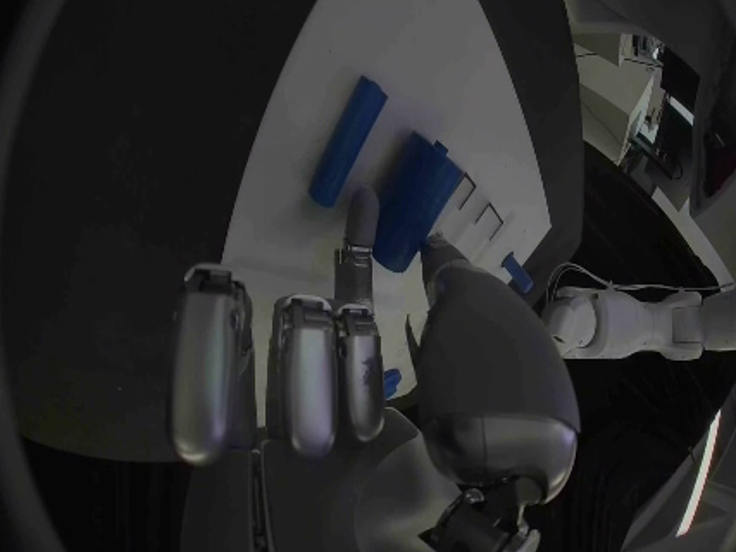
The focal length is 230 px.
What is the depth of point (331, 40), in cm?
7.5
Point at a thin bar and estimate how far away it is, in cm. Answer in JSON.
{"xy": [349, 138], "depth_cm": 9.3}
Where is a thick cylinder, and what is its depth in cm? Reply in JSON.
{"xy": [414, 190], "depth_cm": 11.3}
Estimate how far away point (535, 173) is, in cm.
19.9
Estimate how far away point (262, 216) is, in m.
0.11
